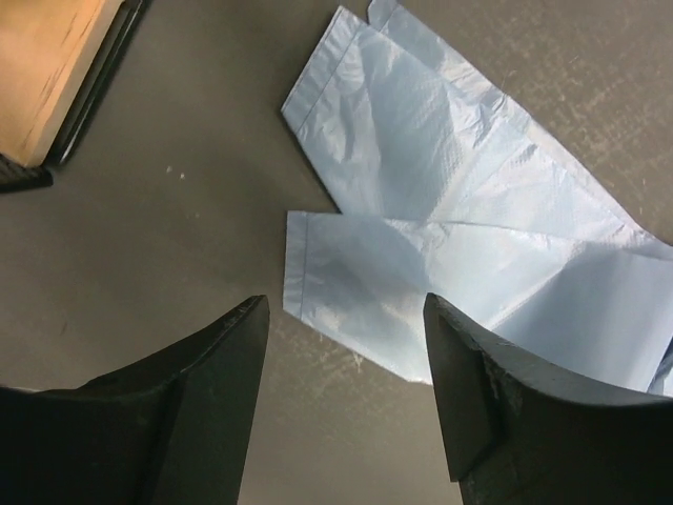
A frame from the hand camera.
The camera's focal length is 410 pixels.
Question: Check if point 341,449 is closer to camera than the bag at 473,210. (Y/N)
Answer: N

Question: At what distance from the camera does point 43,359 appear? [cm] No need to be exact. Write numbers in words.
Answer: seventeen centimetres

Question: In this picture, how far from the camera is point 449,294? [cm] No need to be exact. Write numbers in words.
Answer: sixteen centimetres

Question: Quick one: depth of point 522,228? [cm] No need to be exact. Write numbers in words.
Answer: fifteen centimetres

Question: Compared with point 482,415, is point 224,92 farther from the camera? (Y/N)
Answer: Y

